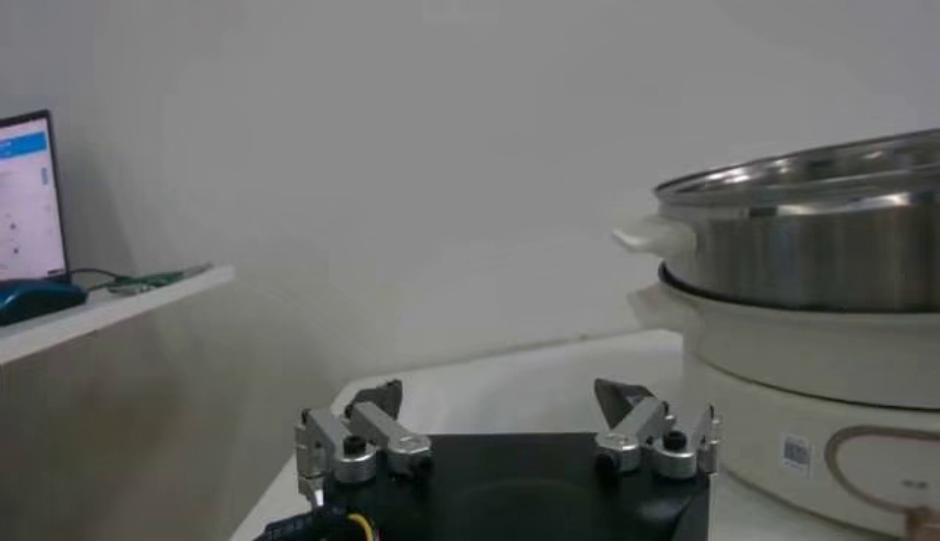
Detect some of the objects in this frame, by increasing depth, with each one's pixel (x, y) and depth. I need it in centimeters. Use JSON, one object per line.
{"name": "stainless steel steamer pot", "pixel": [851, 227], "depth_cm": 25.0}
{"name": "white electric cooker", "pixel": [801, 290], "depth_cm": 27.6}
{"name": "blue computer mouse", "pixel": [19, 299], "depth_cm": 42.7}
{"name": "laptop", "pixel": [31, 225], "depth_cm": 65.5}

